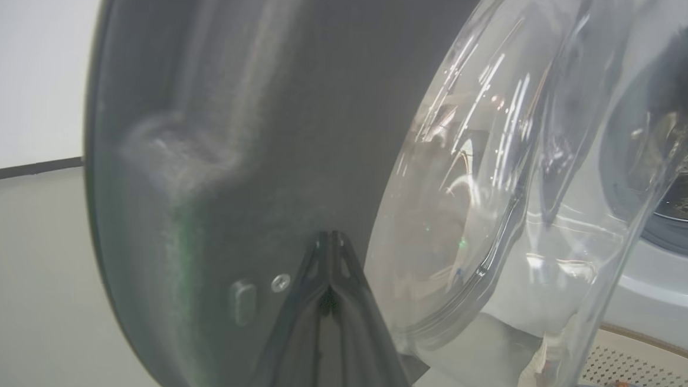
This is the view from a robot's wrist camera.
estimated depth of point (656, 338): 0.44 m
camera-to-point (606, 360) distance: 0.47 m
point (644, 352) observed depth: 0.44 m
depth of point (636, 317): 0.44 m
